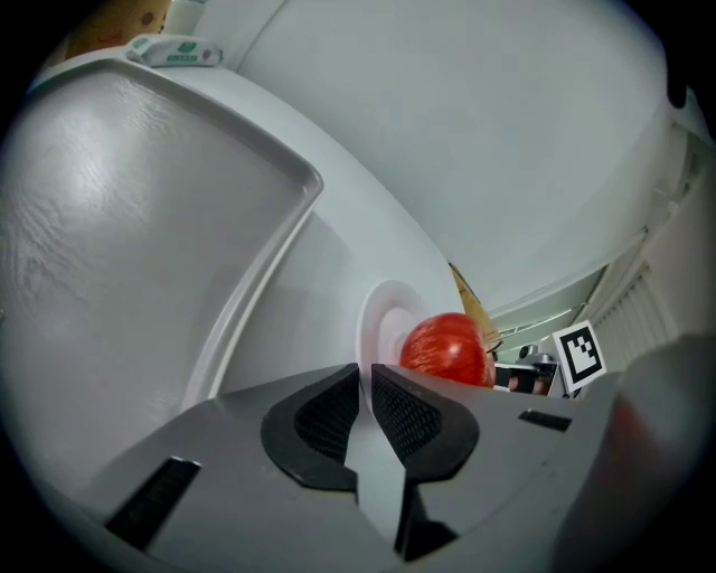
Looking through the camera, pixel (448, 364) is about 11 centimetres away.
Between the plate at (378, 323) and pixel (389, 403), the more distant from the lens is the plate at (378, 323).
From the look of it, pixel (284, 327) is 9 centimetres from the camera.
Between pixel (468, 346) and pixel (425, 140), the lens is nearest to pixel (468, 346).
The estimated depth of pixel (258, 298) from the camera is 9 centimetres.
The distance between the lens and pixel (251, 242) is 9 centimetres.
